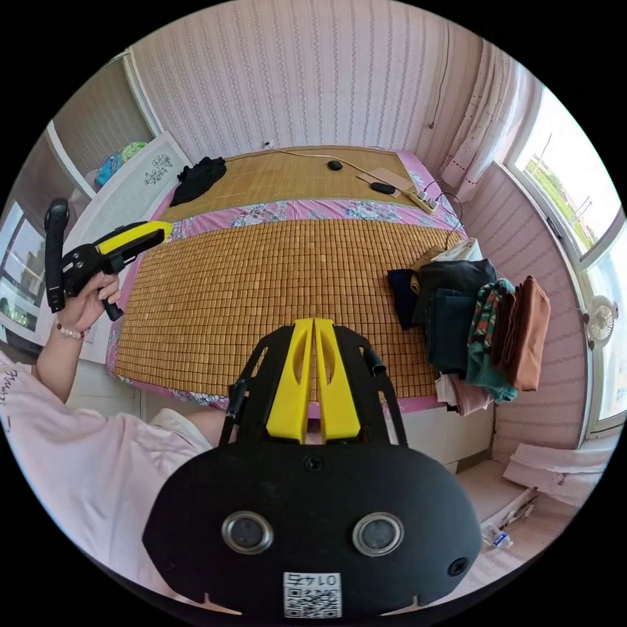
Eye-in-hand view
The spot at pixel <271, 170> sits 43 inches from the camera.
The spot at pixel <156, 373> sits 26 inches from the camera.
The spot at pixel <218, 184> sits 43 inches from the camera.
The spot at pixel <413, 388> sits 23 inches from the camera.
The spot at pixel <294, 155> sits 46 inches from the camera.
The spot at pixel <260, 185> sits 40 inches from the camera.
